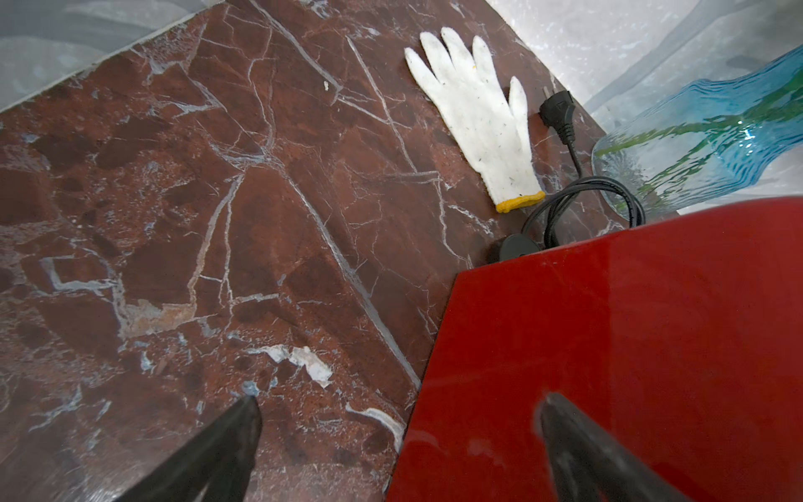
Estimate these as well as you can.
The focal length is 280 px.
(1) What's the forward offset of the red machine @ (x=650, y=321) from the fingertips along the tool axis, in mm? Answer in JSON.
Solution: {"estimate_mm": 30}
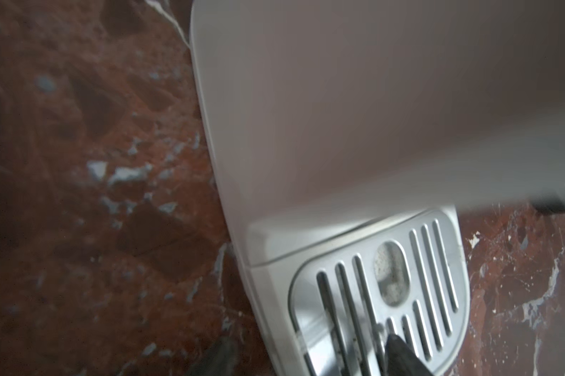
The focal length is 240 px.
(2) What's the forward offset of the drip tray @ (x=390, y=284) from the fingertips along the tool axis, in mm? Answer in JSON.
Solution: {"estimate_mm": 22}
